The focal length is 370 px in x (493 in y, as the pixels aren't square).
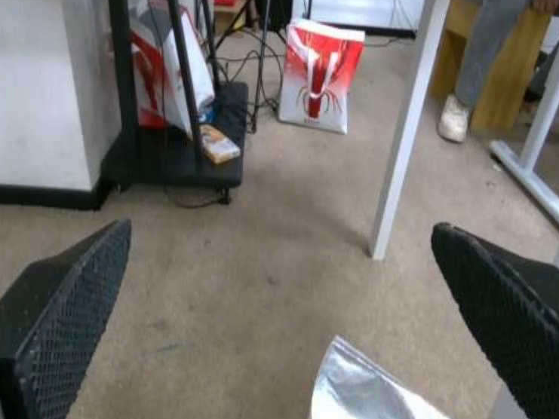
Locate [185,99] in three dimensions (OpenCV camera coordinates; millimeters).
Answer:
(-289, -254, 1112)

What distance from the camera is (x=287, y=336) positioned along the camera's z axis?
803 mm

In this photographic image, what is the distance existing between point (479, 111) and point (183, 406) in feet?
5.494

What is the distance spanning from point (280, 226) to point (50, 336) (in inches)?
39.85

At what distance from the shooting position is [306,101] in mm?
1523

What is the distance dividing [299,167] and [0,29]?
36.23 inches

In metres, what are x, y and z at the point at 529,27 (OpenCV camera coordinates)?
(1.043, -0.572, 1.617)

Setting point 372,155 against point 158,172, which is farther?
point 372,155

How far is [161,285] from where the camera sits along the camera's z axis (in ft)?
2.810

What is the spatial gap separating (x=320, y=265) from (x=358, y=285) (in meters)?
0.105

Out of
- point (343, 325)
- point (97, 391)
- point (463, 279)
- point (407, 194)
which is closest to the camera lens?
point (463, 279)

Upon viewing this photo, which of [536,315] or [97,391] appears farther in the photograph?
[97,391]

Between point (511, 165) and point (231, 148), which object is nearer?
point (231, 148)

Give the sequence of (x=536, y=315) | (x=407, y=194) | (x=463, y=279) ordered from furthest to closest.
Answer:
(x=407, y=194), (x=463, y=279), (x=536, y=315)

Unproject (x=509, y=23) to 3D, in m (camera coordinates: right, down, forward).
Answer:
(0.875, -0.534, 1.472)

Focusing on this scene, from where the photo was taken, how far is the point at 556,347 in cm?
8.0

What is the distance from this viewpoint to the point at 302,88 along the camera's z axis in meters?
1.512

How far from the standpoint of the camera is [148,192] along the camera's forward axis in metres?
1.115

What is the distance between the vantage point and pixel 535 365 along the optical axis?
0.282 feet

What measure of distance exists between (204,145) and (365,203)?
1.771 feet

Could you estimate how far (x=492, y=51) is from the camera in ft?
5.018

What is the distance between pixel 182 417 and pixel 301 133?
1.067 m

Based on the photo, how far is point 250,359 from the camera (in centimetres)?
75.1
